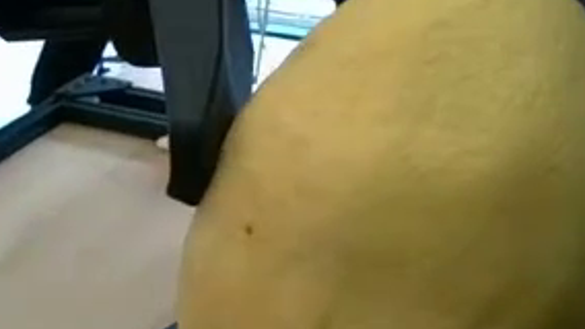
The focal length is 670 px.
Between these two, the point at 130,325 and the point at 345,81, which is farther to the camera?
the point at 130,325

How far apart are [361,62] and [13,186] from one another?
23.07 inches

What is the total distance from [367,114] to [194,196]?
0.03 metres

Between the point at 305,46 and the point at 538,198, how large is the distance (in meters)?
0.03

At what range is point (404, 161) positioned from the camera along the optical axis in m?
0.06

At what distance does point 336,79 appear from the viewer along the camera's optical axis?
0.07 m

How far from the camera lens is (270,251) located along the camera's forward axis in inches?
2.71

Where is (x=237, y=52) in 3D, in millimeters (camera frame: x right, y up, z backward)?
(-7, 15, -93)

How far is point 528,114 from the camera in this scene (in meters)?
0.06

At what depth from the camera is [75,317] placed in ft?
1.48

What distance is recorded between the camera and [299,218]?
0.07m

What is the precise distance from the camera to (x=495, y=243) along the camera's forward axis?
0.206 ft

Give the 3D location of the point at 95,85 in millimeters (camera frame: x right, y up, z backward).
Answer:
(-213, 84, -744)

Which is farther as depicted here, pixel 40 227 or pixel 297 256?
pixel 40 227

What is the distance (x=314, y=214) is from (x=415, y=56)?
18mm

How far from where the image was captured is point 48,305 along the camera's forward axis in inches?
18.15

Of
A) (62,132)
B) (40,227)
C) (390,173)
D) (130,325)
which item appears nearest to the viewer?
(390,173)

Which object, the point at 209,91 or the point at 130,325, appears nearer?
the point at 209,91

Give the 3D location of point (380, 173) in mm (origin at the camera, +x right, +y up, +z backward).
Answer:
(8, -1, -63)

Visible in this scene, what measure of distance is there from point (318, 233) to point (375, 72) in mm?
17

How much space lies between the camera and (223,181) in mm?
76

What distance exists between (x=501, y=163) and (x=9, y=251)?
1.689ft

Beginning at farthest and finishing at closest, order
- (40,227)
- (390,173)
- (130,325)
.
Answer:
(40,227) > (130,325) > (390,173)
